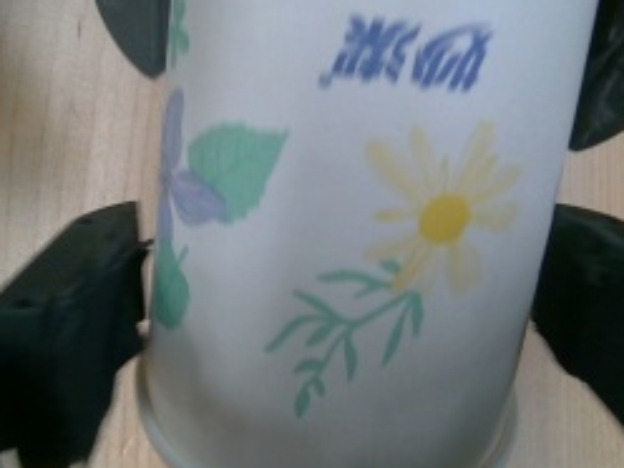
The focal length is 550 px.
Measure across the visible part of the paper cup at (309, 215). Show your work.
Actual size ≈ 4.4 cm
Endpoints: (162, 203), (545, 236)
Size in pixels = √((545 - 162)² + (236 - 203)²) = 384 px
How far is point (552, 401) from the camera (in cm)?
17.0
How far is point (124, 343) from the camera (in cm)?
7.7
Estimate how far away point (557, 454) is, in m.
0.169
